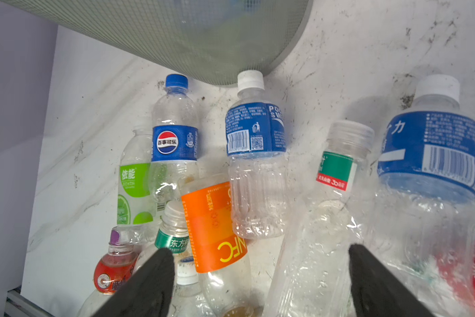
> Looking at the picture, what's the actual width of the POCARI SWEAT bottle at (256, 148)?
6 cm.
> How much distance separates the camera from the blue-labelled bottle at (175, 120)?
30 cm.
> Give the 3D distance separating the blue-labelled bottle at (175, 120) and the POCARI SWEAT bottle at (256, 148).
13 cm.
